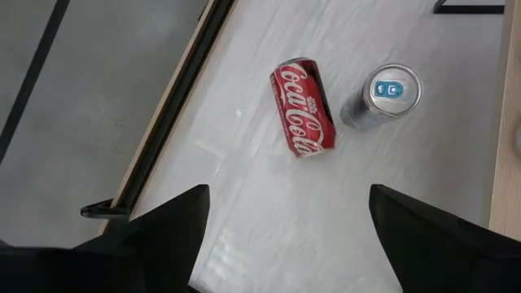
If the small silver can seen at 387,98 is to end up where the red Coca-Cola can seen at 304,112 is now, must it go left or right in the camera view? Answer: left
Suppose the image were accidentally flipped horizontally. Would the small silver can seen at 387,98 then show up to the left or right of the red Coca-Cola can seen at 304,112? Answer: left
